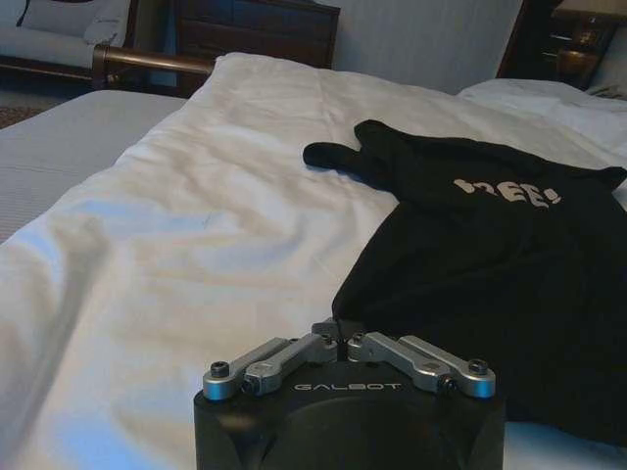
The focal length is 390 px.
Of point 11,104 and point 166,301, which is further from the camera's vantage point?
point 11,104

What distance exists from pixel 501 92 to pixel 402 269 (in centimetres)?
143.8

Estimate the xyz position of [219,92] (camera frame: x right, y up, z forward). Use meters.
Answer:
(-0.227, 0.349, 0.910)

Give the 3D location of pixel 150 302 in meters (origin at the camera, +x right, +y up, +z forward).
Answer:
(-0.120, -0.045, 0.278)

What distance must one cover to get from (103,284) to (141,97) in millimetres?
1374

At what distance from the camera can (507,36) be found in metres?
3.335

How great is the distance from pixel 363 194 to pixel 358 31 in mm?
3300

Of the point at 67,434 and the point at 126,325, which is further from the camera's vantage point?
the point at 126,325

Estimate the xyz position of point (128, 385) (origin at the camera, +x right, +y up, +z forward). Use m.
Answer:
(-0.107, -0.083, 0.219)

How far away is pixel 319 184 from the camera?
45.8 centimetres

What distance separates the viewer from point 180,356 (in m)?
0.239

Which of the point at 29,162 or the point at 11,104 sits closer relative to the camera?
the point at 29,162

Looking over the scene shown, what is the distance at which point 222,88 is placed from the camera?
3.158 ft

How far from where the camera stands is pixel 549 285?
13.11 inches

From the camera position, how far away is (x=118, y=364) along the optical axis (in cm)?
23.1

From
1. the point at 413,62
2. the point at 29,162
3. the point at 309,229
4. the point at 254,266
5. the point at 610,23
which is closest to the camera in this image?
the point at 254,266

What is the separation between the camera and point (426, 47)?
3.345 metres

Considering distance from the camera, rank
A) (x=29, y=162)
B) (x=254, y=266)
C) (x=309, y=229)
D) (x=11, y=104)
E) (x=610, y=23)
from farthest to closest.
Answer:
(x=11, y=104)
(x=610, y=23)
(x=29, y=162)
(x=309, y=229)
(x=254, y=266)

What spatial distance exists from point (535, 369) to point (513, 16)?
12.849 ft

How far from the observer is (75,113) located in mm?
1160

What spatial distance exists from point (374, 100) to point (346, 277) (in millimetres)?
845

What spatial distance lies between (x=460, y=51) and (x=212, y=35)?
2122mm

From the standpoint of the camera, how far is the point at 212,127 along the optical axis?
61.3 centimetres
